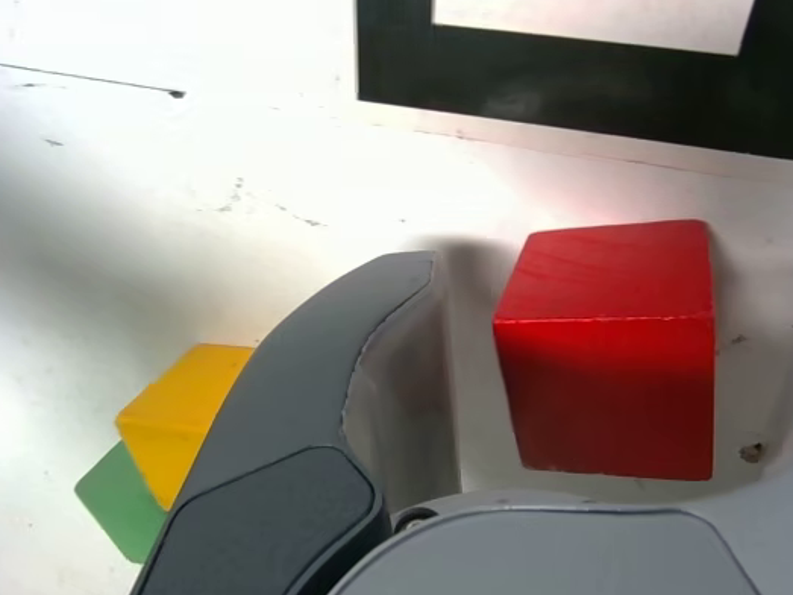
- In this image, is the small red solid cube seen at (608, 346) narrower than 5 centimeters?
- Yes
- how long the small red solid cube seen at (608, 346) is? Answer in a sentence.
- It's about 5 centimeters long.
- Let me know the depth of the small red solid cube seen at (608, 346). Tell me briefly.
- About 11 centimeters.
